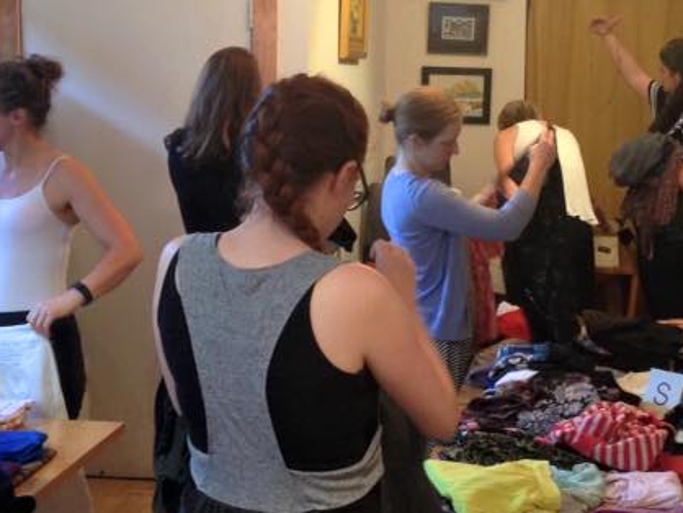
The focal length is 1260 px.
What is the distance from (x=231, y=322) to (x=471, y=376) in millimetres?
2022

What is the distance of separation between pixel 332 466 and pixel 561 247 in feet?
9.65

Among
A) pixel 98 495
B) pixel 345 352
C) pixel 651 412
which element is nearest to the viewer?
pixel 345 352

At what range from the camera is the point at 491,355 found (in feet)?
13.4

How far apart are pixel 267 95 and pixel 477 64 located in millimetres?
4954

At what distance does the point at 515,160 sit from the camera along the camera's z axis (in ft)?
14.7

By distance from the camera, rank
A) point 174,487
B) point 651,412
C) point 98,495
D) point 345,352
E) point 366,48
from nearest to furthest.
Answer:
1. point 345,352
2. point 174,487
3. point 651,412
4. point 98,495
5. point 366,48

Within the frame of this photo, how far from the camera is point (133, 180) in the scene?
4789 millimetres

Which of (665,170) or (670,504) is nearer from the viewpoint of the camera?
(670,504)

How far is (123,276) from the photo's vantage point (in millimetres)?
3325

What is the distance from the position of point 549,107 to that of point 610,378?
11.0ft

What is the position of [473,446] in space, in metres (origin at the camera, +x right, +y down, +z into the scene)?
(0.30, 0.44, 2.89)

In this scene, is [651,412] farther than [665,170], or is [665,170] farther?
[665,170]

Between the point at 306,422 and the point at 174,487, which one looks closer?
the point at 306,422

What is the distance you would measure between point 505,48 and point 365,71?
963 millimetres

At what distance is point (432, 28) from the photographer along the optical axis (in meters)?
6.63

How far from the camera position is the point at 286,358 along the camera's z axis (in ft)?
5.68

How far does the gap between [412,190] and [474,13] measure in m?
3.53

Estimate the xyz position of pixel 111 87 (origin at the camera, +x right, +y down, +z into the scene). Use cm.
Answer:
(-87, -64, 477)

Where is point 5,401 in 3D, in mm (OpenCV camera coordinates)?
(-788, 339, 2959)

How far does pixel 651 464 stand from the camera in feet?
9.52

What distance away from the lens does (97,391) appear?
4.89 m

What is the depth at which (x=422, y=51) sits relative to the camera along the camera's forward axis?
21.9ft
